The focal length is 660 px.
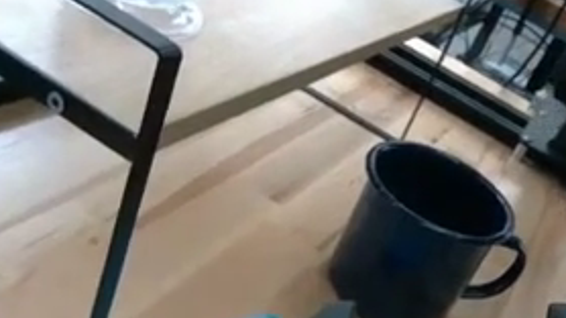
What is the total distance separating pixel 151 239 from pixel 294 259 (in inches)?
3.64

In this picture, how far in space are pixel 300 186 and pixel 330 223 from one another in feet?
0.145

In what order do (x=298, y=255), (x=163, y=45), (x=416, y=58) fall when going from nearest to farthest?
(x=163, y=45)
(x=298, y=255)
(x=416, y=58)

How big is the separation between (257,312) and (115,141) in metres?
0.180

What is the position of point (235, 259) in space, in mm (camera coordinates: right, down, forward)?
(-29, 65, 429)

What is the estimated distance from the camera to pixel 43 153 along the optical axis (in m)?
0.458

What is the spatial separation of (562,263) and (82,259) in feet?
1.312

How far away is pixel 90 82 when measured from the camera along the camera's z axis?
0.263 m

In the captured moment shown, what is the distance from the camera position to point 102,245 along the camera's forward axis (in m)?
0.405

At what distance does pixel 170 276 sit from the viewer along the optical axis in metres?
0.400

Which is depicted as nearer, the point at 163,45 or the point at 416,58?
the point at 163,45

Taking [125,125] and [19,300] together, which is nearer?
[125,125]

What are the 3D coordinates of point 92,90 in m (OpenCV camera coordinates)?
(-0.067, -0.024, 0.258)

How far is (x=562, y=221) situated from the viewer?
0.626 m

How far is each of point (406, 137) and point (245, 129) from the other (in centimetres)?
17.9

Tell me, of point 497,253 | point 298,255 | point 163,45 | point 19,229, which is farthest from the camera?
point 497,253

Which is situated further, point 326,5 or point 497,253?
point 497,253

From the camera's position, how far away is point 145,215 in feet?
1.434

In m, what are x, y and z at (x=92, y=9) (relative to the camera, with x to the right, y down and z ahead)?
(-0.060, -0.048, 0.235)

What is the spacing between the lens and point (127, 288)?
380mm

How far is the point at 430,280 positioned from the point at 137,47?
211mm

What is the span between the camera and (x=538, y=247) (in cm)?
56.7

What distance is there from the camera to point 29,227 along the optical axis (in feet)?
1.309
